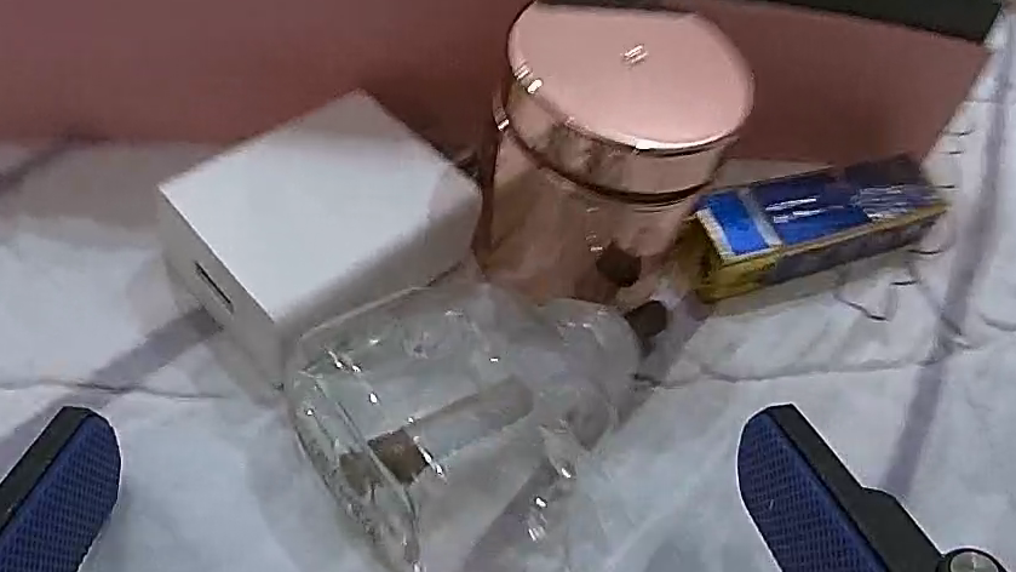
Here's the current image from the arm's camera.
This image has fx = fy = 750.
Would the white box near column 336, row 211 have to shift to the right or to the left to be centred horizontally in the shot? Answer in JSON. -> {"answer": "right"}
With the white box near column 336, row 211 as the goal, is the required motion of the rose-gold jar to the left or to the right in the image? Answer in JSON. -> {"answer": "left"}
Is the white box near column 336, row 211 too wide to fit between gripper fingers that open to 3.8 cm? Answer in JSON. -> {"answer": true}
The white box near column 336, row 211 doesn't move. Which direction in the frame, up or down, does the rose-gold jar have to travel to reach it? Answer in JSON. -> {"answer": "down"}
